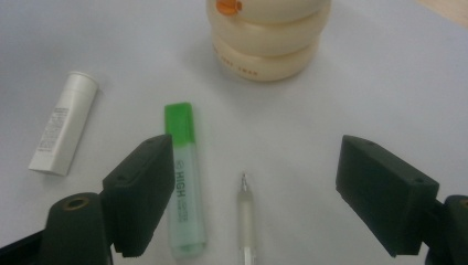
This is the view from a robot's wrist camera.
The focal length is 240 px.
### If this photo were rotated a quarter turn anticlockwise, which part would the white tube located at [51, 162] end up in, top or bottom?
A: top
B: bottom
B

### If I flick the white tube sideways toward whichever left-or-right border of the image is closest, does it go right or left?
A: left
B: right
A

